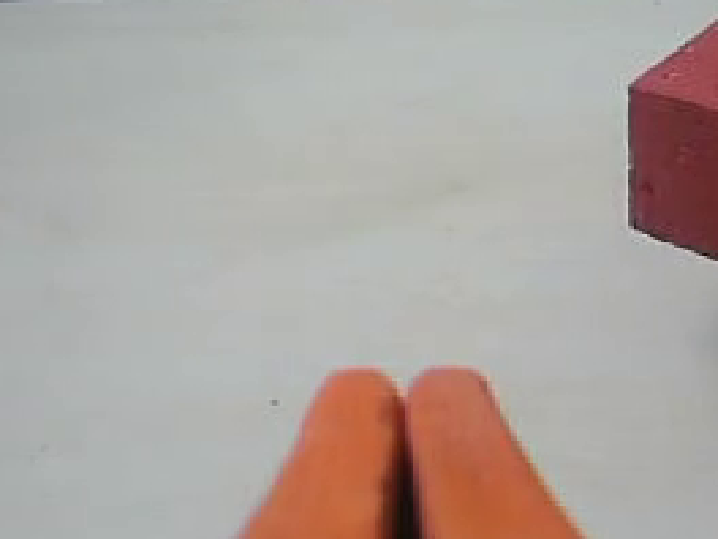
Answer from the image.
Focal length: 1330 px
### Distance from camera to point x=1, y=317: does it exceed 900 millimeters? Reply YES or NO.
NO

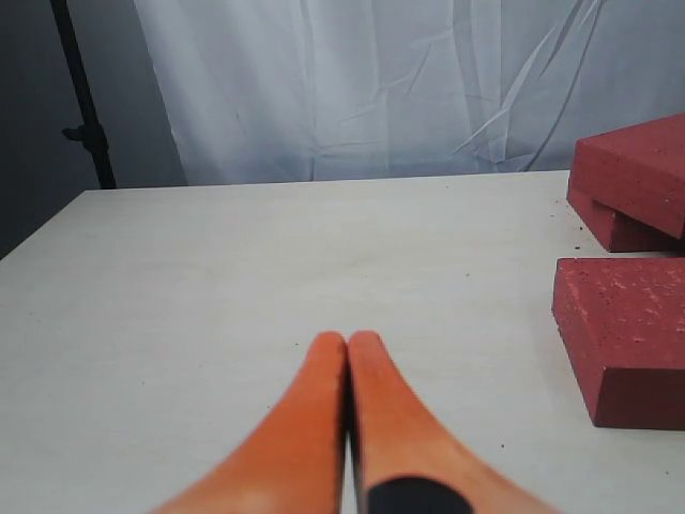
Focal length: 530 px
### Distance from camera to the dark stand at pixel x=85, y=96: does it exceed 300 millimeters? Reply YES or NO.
YES

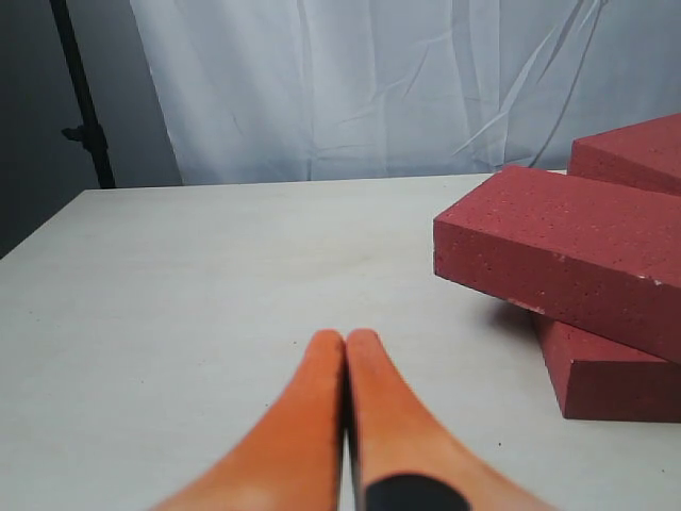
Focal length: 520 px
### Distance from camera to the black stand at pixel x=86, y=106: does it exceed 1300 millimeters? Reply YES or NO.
NO

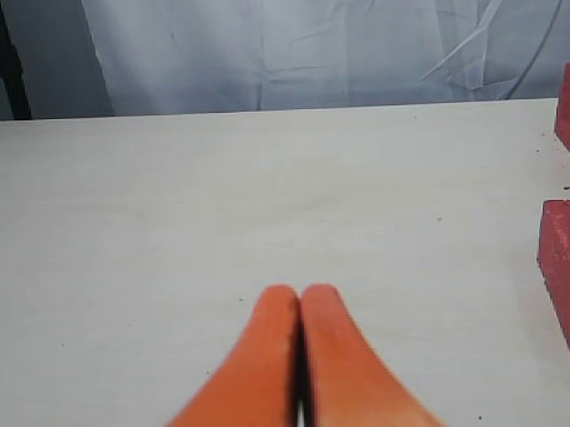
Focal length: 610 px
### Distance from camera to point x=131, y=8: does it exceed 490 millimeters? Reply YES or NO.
YES

